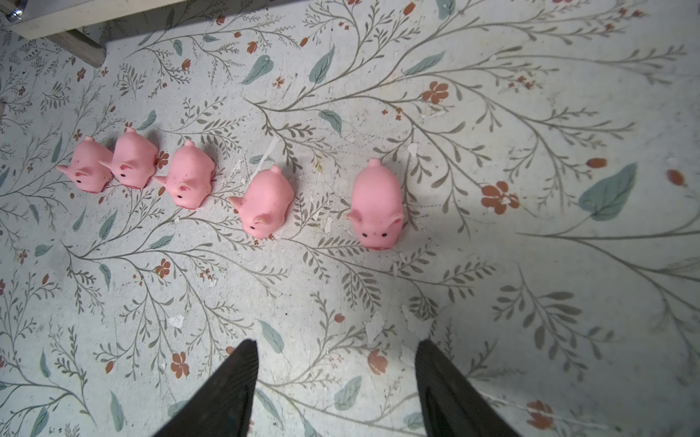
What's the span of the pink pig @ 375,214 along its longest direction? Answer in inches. 1.8 in
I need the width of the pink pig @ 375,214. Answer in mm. 30 mm
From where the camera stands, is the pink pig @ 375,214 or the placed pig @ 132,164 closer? the pink pig
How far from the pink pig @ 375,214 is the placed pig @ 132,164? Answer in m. 0.218 m
